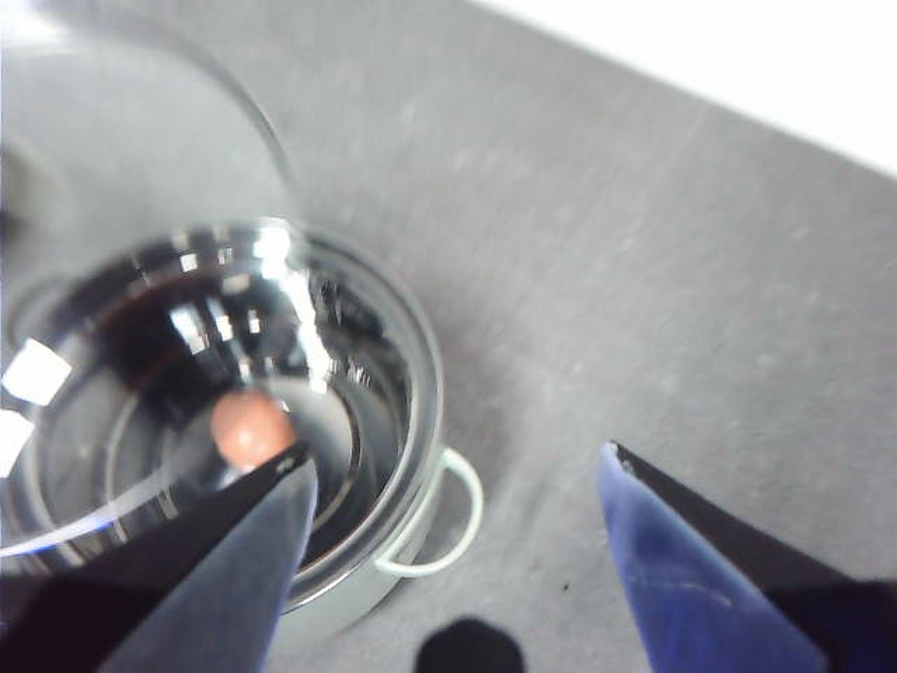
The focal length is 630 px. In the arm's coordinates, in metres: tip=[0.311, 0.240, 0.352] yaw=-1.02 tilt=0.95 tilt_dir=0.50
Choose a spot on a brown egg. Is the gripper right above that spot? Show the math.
Brown egg: pixel (250, 428)
Spot straight below the gripper: (410, 653)
Gap right in the image ≈ -0.107 m
Gap up in the image ≈ 0.111 m
Image right, in the arm's axes = (cos(yaw), sin(yaw)) = (cos(-1.02), sin(-1.02)) = (0.523, -0.852)
Image up, in the arm's axes = (-sin(yaw), cos(yaw)) = (0.852, 0.523)
Move = gap right × image right + gap up × image up = -0.107 × (0.523, -0.852) + 0.111 × (0.852, 0.523) = (0.039, 0.149) m
Goal = tip + move = (0.311, 0.240) + (0.039, 0.149) = (0.350, 0.389) m
Distance to move = √(0.039² + 0.149²) = 0.154 m
Lined up (within 0.02 m)? 0.154 ≥ 0.02, so no
